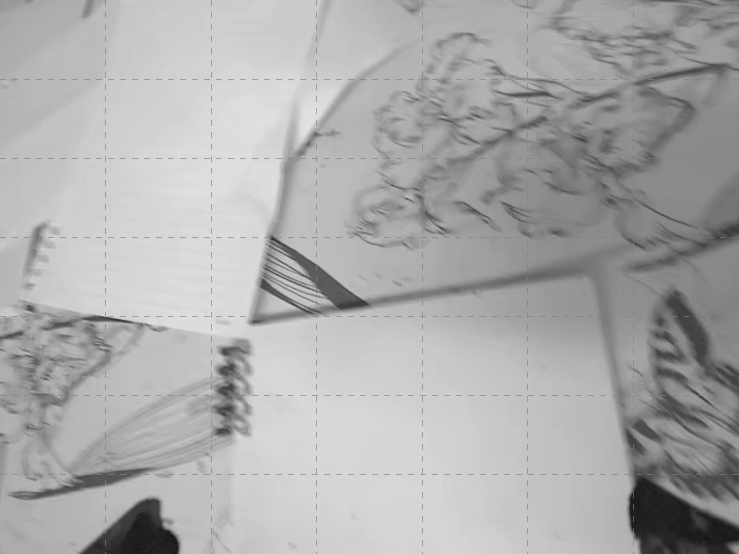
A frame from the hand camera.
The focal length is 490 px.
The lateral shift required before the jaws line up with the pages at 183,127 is 6 inches left.
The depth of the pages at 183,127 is 13 inches.
